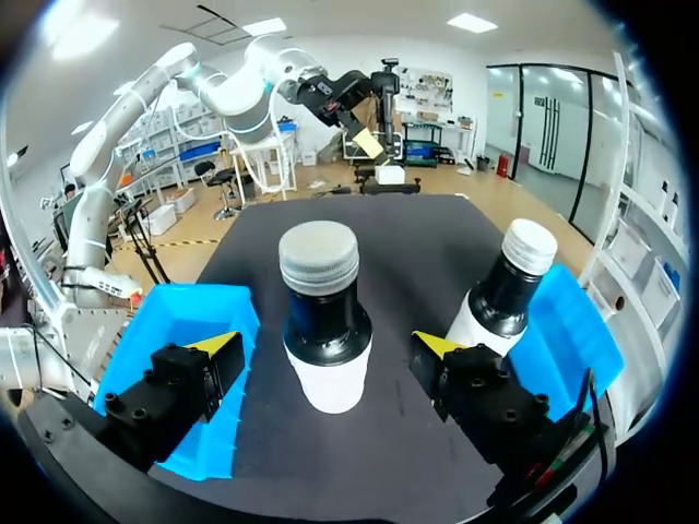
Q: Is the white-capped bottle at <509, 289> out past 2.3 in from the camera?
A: Yes
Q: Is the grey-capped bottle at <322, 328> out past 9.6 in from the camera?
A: No
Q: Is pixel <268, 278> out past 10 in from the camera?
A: Yes
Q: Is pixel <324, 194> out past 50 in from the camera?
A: Yes
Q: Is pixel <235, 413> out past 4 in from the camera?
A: Yes
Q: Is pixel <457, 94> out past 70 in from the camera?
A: Yes
